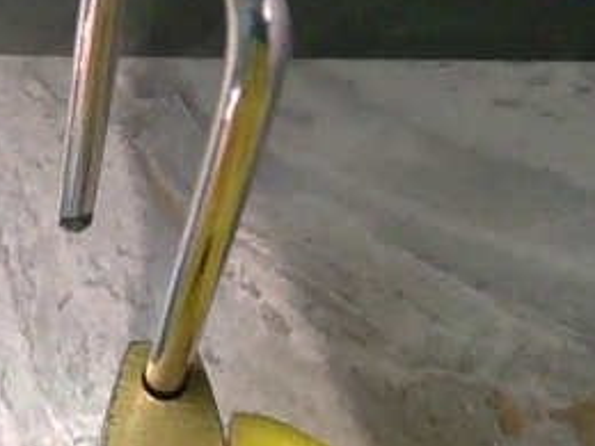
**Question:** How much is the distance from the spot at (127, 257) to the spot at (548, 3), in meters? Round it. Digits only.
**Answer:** 0.07

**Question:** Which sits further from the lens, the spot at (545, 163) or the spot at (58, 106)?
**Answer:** spot at (58, 106)

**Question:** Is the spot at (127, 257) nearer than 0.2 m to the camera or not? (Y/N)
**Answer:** Y

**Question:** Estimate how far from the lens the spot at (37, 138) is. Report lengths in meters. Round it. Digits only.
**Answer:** 0.16

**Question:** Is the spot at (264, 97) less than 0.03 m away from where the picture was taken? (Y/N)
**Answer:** N

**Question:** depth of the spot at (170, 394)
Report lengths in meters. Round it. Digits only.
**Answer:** 0.09

